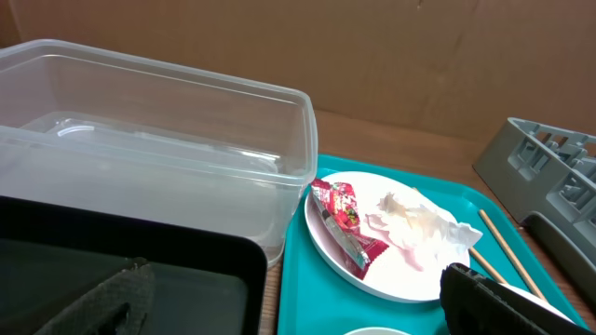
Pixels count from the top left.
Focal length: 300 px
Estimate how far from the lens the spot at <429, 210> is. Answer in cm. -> Approximately 30.2 centimetres.
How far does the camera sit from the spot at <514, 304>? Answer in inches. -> The spot at <514, 304> sits about 2.6 inches away.
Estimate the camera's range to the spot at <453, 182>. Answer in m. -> Estimated at 0.455 metres.
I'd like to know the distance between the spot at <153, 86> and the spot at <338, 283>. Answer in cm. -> Roughly 31.4 centimetres.
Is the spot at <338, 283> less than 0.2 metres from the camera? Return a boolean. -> false
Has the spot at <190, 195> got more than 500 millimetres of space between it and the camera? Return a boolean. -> false
